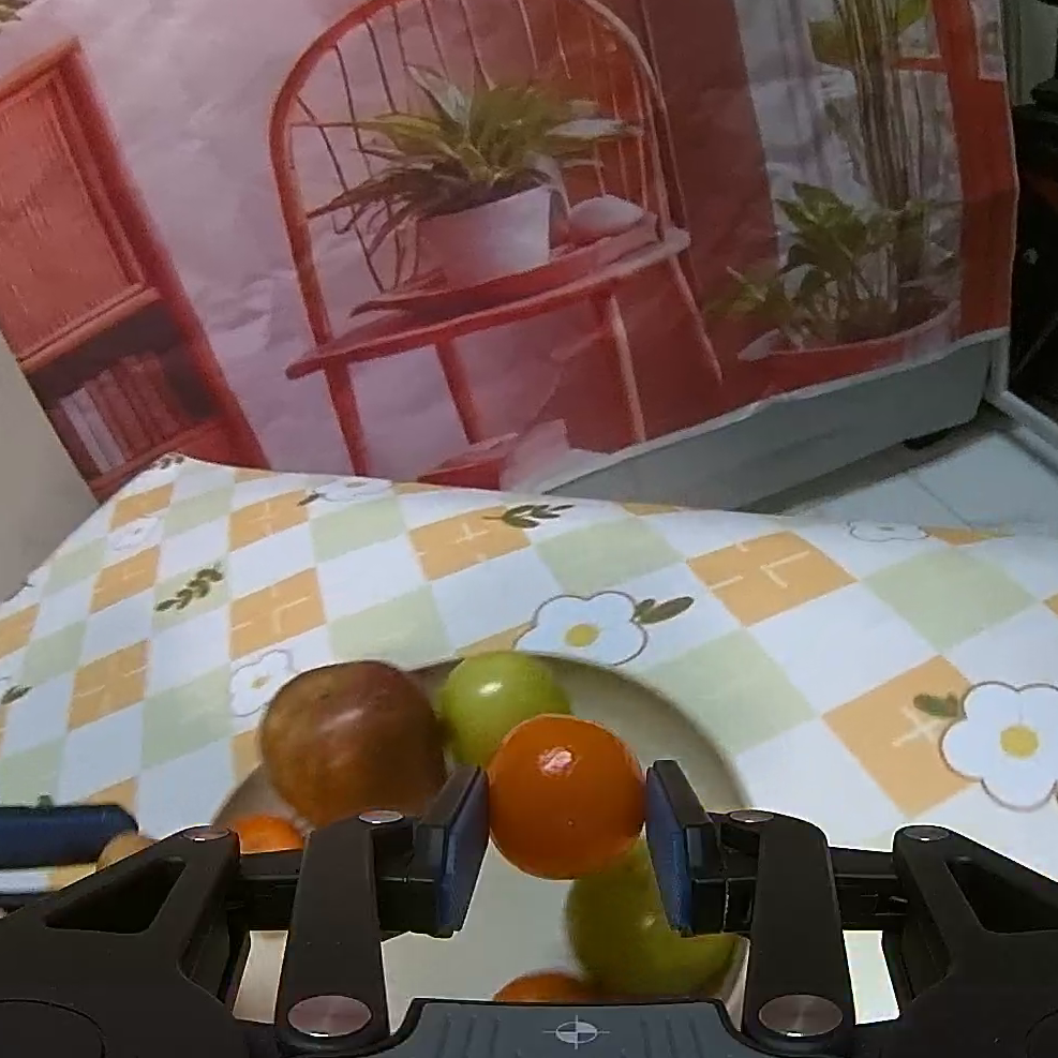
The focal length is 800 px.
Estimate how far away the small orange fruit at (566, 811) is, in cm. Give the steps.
True size ≈ 3.0 cm
Edges: (566, 715), (566, 879)
Size in pixels = 879 - 715 = 164 px
Depth = focal length × true size / size in pixels = 800 × 3.0 / 164 = 14.6 cm
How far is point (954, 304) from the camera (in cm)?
96.7
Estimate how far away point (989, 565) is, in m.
0.310
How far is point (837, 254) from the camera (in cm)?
88.9
